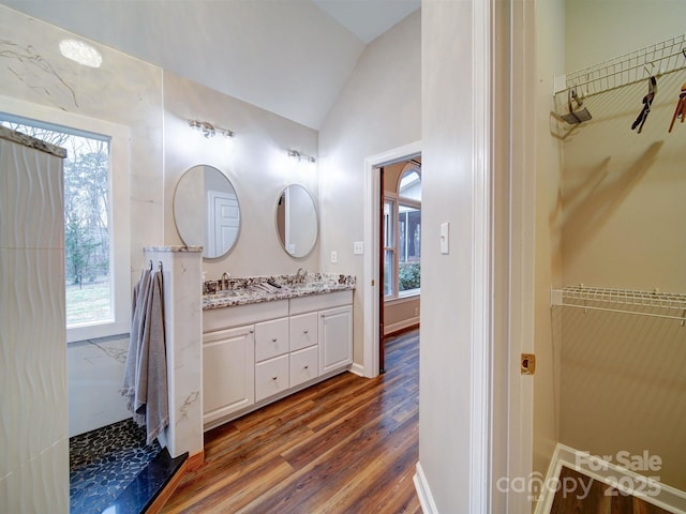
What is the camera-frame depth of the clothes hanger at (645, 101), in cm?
119.0
